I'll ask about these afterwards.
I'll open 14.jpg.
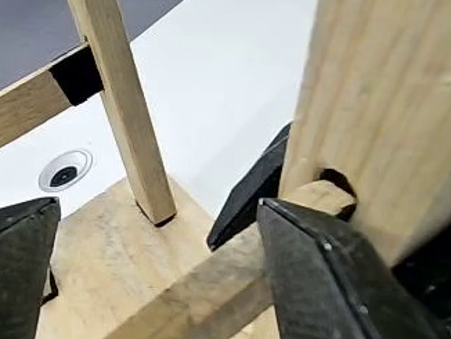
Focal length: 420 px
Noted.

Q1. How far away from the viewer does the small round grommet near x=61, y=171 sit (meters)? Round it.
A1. It's 0.39 m away.

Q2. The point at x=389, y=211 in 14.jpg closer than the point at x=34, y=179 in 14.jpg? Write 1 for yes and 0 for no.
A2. 1

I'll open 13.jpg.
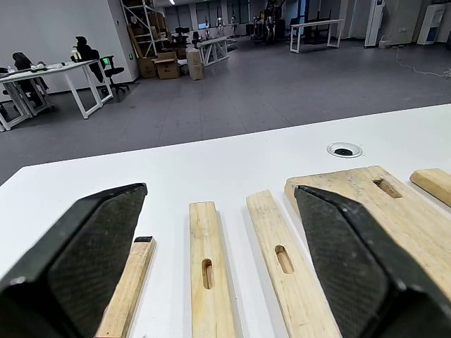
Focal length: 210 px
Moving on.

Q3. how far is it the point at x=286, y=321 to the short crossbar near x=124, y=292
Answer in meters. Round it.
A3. 0.16 m

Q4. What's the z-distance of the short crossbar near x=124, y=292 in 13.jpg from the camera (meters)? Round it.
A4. The camera is 0.22 m from the short crossbar near x=124, y=292 in 13.jpg.

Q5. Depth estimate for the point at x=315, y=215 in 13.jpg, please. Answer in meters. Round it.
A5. Roughly 0.08 m.

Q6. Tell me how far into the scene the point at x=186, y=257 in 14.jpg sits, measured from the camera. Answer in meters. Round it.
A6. Roughly 0.26 m from the viewpoint.

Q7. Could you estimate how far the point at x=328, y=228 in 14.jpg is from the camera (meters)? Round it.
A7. About 0.07 m from the camera.

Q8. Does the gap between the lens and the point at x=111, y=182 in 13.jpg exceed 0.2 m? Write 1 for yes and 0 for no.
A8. 1

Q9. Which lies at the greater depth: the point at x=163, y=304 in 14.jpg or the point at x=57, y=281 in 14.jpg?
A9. The point at x=57, y=281 in 14.jpg is more distant.

